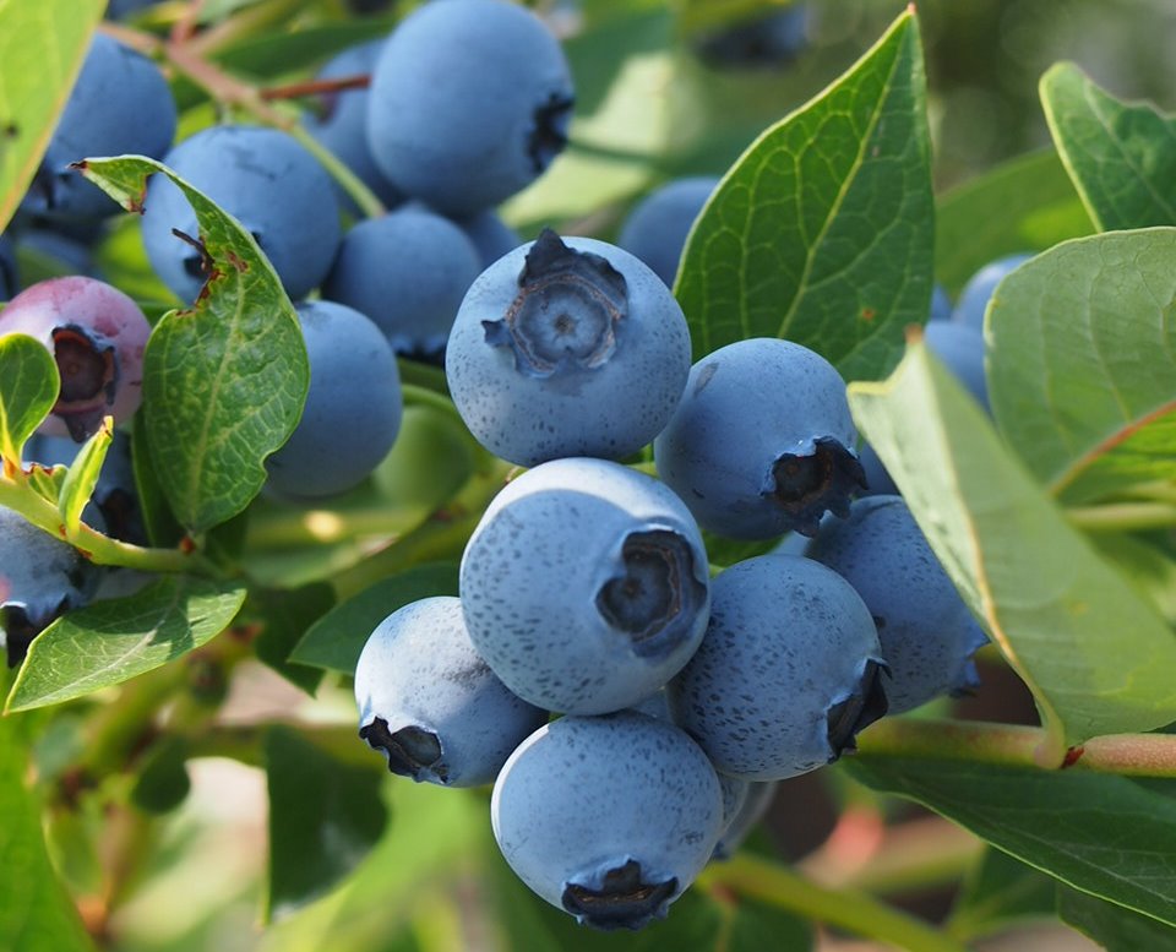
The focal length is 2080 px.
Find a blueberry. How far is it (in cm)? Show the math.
Location: (584, 586)
Opposite edges: (582, 458), (587, 713)
Size in the image = √((587 − 582)² + (713 − 458)²) = 255 px
Real size ≈ 1.6 cm
Distance from the camera = focal length × real size ÷ size in the image = 2080 × 1.6 ÷ 255 = 13.1 cm
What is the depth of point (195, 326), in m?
0.154
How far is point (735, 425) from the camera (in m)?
0.144
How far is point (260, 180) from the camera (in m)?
0.170
